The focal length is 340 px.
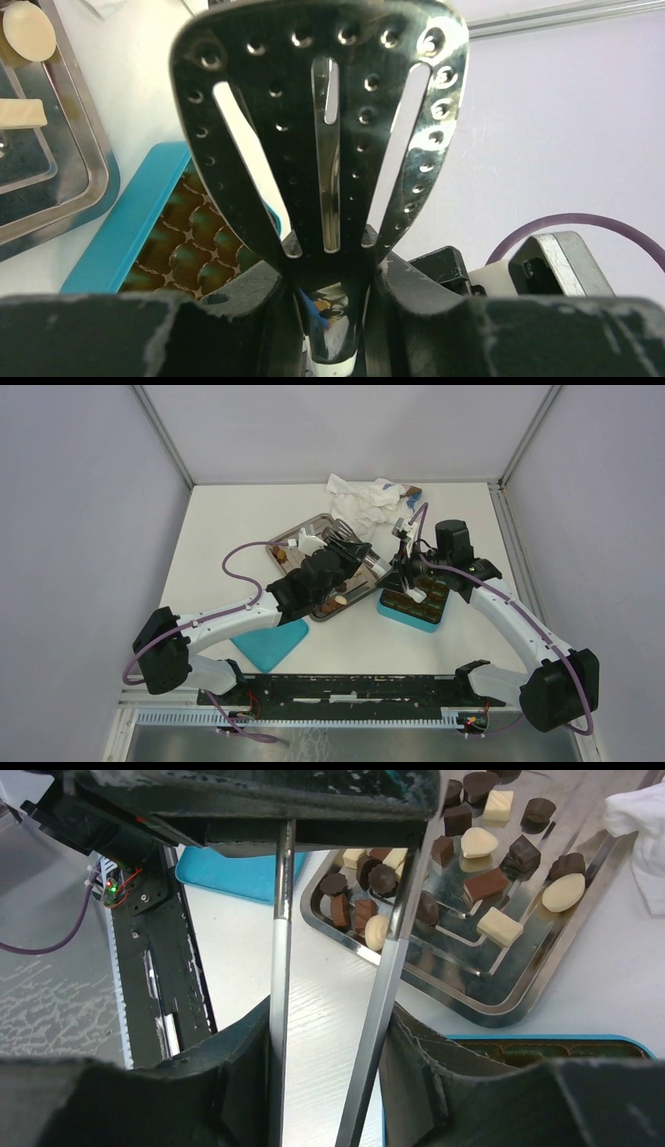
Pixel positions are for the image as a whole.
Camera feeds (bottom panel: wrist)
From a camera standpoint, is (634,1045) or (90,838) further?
(90,838)

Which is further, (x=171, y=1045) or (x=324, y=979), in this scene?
(x=171, y=1045)

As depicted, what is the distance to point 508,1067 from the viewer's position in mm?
69

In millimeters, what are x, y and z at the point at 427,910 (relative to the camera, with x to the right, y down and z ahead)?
(94, -48, 331)

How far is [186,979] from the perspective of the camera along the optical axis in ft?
1.382

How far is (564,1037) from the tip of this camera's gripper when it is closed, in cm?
19.4

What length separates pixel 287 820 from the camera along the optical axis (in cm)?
10.0

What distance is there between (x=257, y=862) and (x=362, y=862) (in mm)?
149

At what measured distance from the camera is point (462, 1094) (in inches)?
2.00

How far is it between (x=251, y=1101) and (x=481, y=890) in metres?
0.305

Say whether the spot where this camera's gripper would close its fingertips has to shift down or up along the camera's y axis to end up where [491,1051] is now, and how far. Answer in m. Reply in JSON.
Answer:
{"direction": "down", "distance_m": 0.053}

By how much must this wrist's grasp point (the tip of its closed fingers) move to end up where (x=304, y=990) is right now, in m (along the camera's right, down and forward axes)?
(-0.027, 0.017, 0.221)

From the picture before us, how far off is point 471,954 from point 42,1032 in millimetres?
573

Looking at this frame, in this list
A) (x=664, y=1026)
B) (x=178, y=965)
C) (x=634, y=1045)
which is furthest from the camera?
(x=178, y=965)

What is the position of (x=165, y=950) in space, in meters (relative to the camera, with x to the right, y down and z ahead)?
(-0.216, -0.012, 0.442)

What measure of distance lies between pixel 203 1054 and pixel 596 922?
0.351 m

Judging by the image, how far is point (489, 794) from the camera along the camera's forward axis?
34.8 cm

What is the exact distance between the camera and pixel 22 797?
34.3cm

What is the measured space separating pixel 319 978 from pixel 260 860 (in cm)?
17.9

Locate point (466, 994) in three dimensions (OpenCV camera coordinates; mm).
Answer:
(128, 32, 317)

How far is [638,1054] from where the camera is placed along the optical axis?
0.224m

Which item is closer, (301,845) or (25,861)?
(301,845)

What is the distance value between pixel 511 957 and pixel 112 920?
1.701 feet

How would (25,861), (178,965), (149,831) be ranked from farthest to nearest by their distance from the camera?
(25,861) → (178,965) → (149,831)

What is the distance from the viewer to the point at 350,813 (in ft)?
0.296

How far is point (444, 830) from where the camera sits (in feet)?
1.196

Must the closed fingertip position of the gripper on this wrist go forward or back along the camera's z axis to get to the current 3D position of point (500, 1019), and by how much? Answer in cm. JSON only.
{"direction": "forward", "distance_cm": 14.7}
